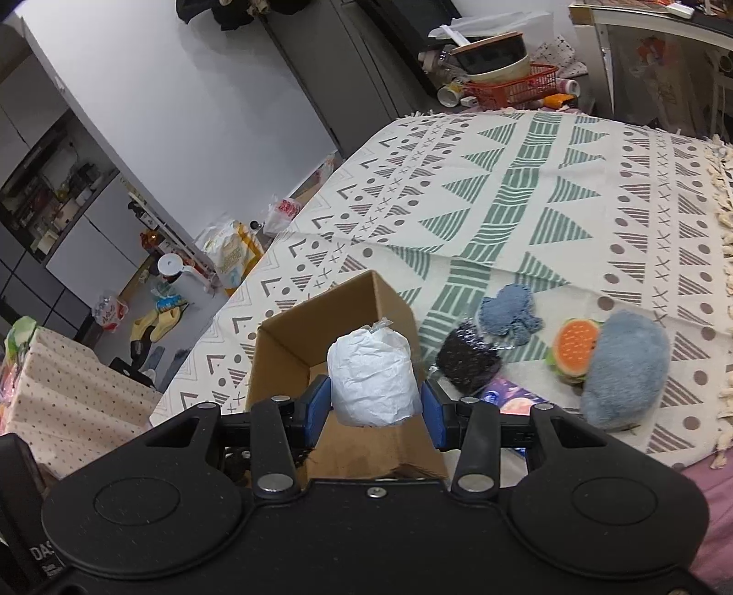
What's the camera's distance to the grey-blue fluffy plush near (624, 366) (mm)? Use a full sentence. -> The grey-blue fluffy plush near (624, 366) lies at roughly 200 mm from the camera.
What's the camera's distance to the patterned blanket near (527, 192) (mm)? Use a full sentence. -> The patterned blanket near (527, 192) lies at roughly 430 mm from the camera.
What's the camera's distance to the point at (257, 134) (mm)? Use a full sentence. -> The point at (257, 134) lies at roughly 1385 mm from the camera.
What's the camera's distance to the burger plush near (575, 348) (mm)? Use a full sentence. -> The burger plush near (575, 348) lies at roughly 257 mm from the camera.
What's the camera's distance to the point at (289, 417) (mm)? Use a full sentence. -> The point at (289, 417) lies at roughly 100 mm from the camera.
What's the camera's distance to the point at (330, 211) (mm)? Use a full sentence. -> The point at (330, 211) lies at roughly 625 mm from the camera.
